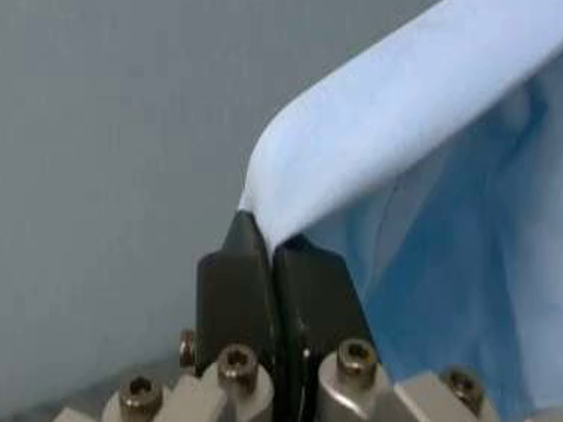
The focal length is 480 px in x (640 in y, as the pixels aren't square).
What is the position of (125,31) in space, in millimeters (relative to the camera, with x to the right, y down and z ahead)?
(-134, -115, 405)

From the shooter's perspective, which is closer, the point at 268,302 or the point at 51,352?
the point at 268,302

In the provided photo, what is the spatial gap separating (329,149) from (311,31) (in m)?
0.323

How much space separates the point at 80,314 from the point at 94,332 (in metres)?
0.023

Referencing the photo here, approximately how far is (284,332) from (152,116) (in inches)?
14.07

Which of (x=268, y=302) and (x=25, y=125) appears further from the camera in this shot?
(x=25, y=125)

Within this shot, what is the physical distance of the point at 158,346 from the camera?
0.531m

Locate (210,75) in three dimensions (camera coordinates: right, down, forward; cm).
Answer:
(-6.6, -9.2, 43.6)

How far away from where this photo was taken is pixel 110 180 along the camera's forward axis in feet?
1.468

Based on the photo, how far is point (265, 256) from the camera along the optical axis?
0.134 metres

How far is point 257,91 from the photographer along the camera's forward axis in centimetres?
45.4

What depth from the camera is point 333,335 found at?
0.106 meters

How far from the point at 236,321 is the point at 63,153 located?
0.377 metres

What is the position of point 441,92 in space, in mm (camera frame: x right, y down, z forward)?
(43, -24, 140)

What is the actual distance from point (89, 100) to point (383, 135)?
1.133ft

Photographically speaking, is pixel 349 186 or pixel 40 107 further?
pixel 40 107

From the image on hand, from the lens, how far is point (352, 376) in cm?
9.7

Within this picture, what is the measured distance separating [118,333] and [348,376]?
465 mm

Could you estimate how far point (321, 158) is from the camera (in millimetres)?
143

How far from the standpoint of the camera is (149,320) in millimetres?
516

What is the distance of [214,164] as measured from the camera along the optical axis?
468 millimetres
